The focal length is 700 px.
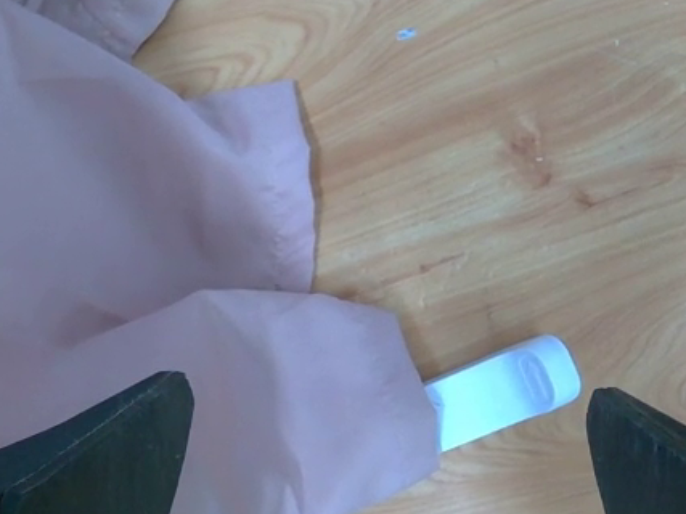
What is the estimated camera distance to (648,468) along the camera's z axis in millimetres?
108

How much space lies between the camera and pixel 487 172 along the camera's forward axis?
0.310 meters

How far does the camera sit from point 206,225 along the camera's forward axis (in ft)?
1.064

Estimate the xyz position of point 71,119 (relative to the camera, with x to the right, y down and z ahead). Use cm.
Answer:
(-12.4, -6.2, 33.0)

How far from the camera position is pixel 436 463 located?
0.922 feet

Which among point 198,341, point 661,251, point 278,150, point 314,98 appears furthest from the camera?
point 314,98

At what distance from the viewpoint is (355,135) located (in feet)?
1.073

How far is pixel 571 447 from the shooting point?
0.957ft

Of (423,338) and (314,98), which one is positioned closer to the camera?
(423,338)

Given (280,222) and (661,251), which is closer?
(661,251)

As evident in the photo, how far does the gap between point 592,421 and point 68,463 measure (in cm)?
10.1

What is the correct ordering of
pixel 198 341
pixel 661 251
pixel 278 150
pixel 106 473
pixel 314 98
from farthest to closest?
pixel 314 98, pixel 278 150, pixel 661 251, pixel 198 341, pixel 106 473

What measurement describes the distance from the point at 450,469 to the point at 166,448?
0.197 m

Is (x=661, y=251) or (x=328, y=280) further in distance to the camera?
(x=328, y=280)

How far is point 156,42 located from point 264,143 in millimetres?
92

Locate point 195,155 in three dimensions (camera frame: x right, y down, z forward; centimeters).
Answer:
(-6.4, -4.4, 31.1)

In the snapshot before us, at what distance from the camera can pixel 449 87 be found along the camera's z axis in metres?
0.317

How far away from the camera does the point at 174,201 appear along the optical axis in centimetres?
32.5

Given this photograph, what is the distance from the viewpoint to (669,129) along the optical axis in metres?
0.290

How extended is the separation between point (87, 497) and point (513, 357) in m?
0.209

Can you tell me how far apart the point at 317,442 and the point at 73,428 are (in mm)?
168

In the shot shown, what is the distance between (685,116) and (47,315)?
28.3 cm

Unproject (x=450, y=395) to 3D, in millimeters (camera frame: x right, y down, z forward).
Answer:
(46, 59, 288)
